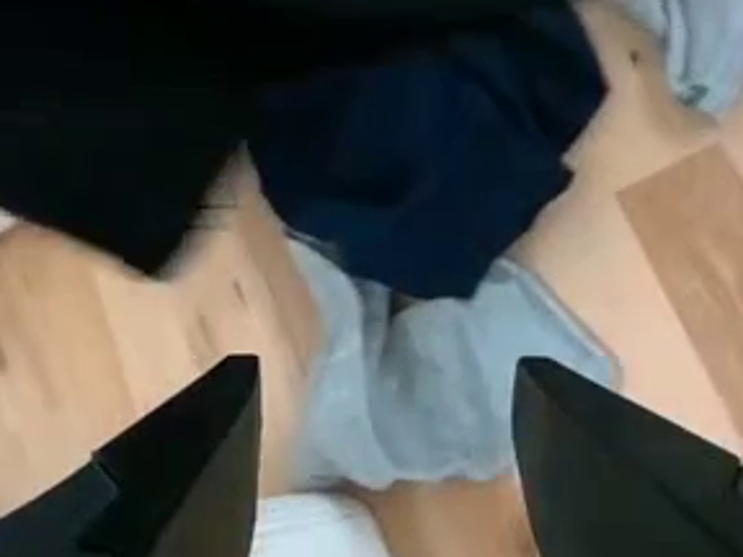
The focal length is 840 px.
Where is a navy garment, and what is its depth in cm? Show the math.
Position in the image: (408, 148)
Opposite edges: (285, 218), (581, 129)
Span in pixels = sqrt((581 - 285)^2 + (218 - 129)^2) = 309 px
Actual span ≈ 13.4 cm
Depth = focal length * actual span / span in pixels = 840 * 13.4 / 309 = 36.4 cm
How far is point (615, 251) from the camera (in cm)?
35.1
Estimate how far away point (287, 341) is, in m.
0.411
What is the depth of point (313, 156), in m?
0.360
